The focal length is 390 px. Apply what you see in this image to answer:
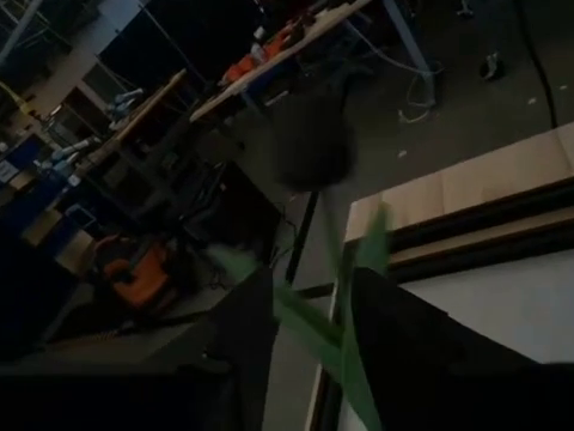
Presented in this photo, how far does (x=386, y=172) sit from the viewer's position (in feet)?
6.996

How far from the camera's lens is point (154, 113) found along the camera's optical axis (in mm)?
3380

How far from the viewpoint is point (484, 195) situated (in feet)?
1.455

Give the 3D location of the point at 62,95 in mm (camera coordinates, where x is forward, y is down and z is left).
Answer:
(4561, -1427, 2664)

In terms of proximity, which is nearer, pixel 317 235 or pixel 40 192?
pixel 317 235

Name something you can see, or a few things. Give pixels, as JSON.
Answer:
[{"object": "leaf", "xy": [295, 314]}, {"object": "dark tulip", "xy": [313, 141]}]

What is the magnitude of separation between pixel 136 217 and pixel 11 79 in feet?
9.216

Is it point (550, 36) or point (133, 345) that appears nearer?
point (550, 36)

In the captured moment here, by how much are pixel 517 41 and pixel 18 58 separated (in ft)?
16.645

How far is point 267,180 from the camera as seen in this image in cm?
307.4

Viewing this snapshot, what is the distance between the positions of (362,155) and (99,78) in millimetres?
3352

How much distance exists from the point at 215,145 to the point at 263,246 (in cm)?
197.8

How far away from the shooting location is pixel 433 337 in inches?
2.63

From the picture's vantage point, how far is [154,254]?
2558 mm

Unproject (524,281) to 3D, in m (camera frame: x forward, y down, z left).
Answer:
(0.356, 0.061, -0.220)

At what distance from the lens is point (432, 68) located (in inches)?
96.31

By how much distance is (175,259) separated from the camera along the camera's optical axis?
2672 mm

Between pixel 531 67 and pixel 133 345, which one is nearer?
pixel 531 67
